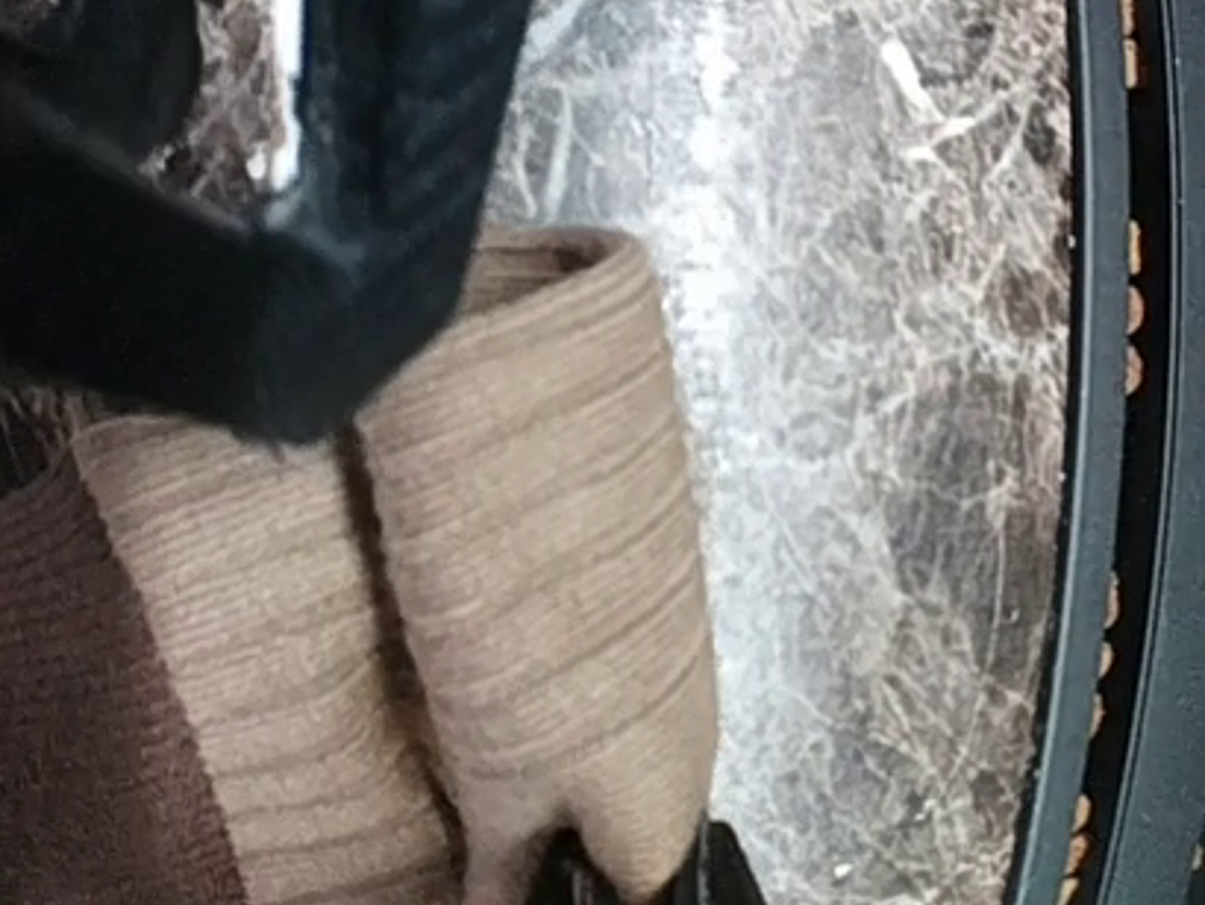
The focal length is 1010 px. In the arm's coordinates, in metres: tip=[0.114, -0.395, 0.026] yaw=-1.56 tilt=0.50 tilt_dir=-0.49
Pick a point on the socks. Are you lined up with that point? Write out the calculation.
Socks: at (530, 562)
Going straight down, the gripper lands at: (602, 786)
Offset right in the image ≈ -0.011 m
Offset up in the image ≈ 0.034 m
Image right, in the arm's axes = (cos(yaw), sin(yaw)) = (cos(-1.56), sin(-1.56)) = (0.011, -1.000)
Image up, in the arm's axes = (-sin(yaw), cos(yaw)) = (1.000, 0.011)
Move = offset right · image right + offset up · image up = -0.011 · (0.011, -1.000) + 0.034 · (1.000, 0.011) = (0.034, 0.011) m
New position = tip + move = (0.114, -0.395) + (0.034, 0.011) = (0.148, -0.384) m
Length of the move = √(0.034² + 0.011²) = 0.036 m
Lined up (within 0.02 m)? 0.036 ≥ 0.02, so no
